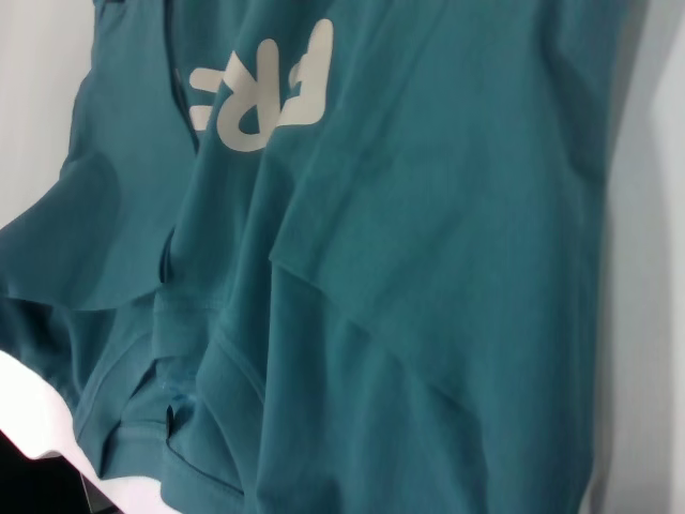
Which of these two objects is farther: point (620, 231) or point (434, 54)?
point (434, 54)

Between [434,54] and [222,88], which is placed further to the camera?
[222,88]

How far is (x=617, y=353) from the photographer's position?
0.656ft

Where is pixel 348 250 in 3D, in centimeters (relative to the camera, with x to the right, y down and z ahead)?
(0.0, -0.4, 26.7)

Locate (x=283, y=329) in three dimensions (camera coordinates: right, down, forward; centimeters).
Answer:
(-2.9, 3.0, 28.3)

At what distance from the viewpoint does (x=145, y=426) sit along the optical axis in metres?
0.38

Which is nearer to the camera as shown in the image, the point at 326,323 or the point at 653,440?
the point at 653,440

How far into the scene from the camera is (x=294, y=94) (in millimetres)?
297

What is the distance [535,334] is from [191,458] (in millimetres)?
199

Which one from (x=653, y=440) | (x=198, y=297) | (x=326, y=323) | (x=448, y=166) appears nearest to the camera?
(x=653, y=440)

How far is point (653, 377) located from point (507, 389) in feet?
0.14

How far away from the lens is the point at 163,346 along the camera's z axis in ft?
1.15

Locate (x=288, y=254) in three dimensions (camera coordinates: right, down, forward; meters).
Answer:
(-0.027, -0.003, 0.287)

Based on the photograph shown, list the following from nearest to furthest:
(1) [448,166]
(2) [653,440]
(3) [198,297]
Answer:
(2) [653,440] → (1) [448,166] → (3) [198,297]

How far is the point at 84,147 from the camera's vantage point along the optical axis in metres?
0.44

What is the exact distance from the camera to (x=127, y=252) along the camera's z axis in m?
0.38

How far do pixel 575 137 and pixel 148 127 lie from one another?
0.26 meters

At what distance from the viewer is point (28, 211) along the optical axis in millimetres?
407

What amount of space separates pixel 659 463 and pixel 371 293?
114 mm

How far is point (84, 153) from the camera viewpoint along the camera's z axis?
437 mm

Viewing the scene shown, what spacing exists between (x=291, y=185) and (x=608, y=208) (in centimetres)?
14.3

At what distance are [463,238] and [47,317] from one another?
34.7cm

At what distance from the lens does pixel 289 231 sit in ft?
0.94
